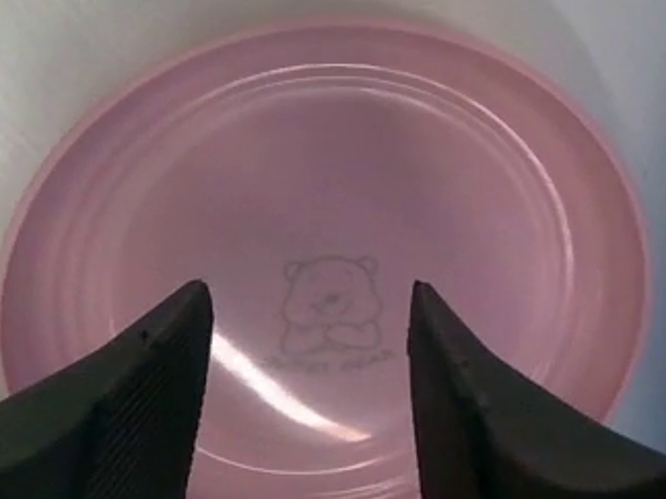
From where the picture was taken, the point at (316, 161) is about 0.241 metres away.
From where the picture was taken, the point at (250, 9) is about 0.221 metres away.
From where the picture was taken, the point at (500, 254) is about 0.266 metres away.
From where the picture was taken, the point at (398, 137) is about 0.242 metres away.
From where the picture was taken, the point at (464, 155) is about 0.248 metres away.
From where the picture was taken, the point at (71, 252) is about 0.243 metres away.
